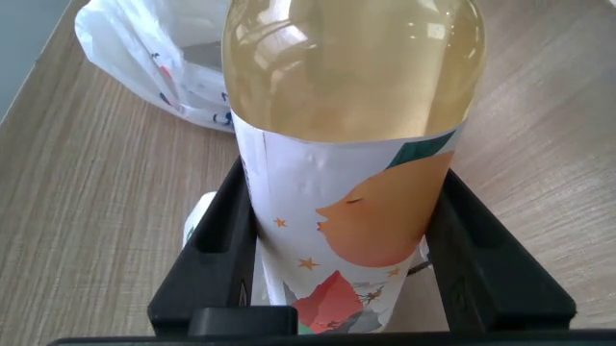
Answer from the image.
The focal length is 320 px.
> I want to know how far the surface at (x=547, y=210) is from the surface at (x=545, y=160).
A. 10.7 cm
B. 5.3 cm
B.
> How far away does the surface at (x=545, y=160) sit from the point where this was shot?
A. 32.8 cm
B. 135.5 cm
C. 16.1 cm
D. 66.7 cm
A.
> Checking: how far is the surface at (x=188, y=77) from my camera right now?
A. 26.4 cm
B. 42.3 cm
A.
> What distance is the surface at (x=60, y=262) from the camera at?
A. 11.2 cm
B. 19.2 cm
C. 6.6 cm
B.
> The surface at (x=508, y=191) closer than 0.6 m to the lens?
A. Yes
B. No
A.
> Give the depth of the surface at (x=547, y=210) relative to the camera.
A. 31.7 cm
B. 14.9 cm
A.
